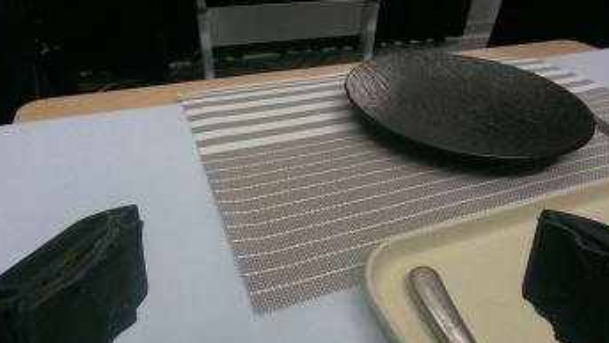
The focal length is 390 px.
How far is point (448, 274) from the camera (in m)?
0.208
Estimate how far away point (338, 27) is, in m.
1.729
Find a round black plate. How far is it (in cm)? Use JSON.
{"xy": [471, 105], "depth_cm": 35.5}
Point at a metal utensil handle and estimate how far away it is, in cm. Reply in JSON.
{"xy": [437, 310], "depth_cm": 18.7}
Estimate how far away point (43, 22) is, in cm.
149.9
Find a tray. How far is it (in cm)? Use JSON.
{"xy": [474, 247], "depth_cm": 22.4}
